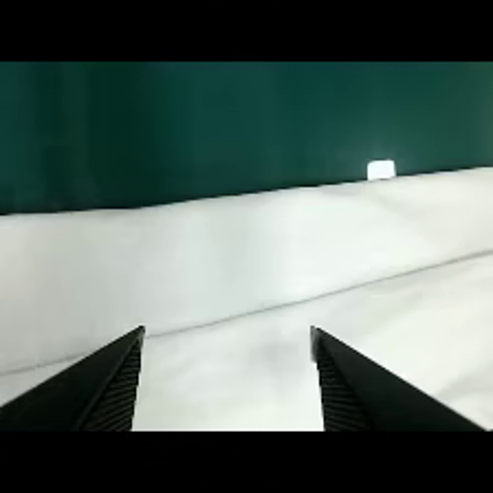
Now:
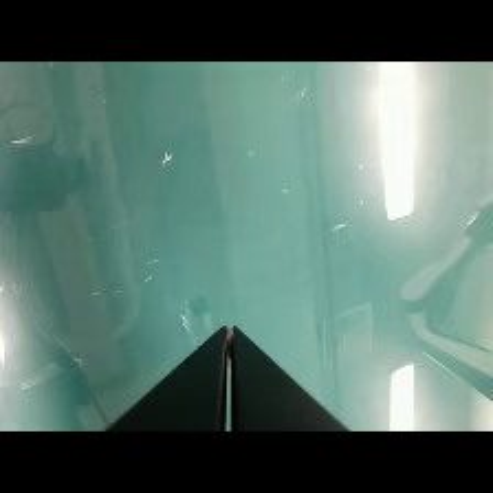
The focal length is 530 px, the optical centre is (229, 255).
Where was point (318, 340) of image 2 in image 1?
out of view
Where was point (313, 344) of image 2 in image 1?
out of view
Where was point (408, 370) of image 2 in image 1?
out of view
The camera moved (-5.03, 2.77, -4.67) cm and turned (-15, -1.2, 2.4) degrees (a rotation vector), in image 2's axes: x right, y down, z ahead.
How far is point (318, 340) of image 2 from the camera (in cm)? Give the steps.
Same point in image 1: out of view, so can't triangulate
Depth ≈ 39.4 cm
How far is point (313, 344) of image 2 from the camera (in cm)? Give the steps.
Same point in image 1: out of view, so can't triangulate
Depth ≈ 39.4 cm
